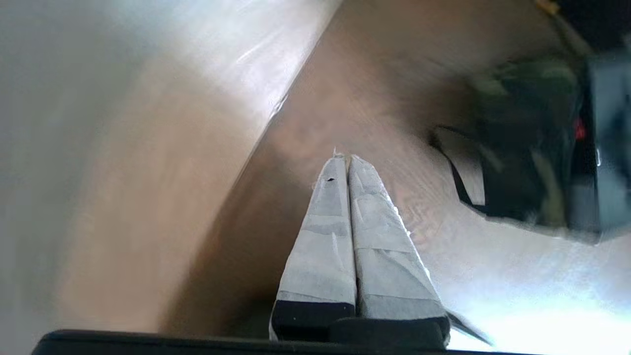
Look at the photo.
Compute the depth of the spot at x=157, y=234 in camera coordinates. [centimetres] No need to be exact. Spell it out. fifty-seven centimetres
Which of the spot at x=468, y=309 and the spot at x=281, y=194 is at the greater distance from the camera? the spot at x=468, y=309
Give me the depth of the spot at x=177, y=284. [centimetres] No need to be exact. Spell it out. fifty-nine centimetres
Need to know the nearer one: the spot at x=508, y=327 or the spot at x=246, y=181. the spot at x=246, y=181
